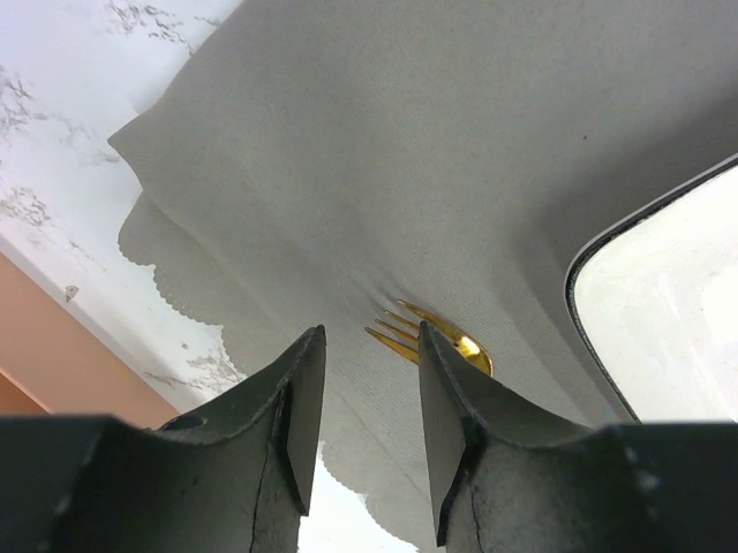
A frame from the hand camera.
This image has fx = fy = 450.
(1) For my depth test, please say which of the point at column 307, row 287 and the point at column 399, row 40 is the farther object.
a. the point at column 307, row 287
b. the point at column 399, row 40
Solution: a
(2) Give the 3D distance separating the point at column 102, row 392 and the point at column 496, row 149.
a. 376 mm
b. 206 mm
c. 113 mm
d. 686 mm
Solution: b
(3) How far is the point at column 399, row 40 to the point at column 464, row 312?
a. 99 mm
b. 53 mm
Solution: a
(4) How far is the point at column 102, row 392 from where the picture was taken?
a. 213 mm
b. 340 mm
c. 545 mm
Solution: a
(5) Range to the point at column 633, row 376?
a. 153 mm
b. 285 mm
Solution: a
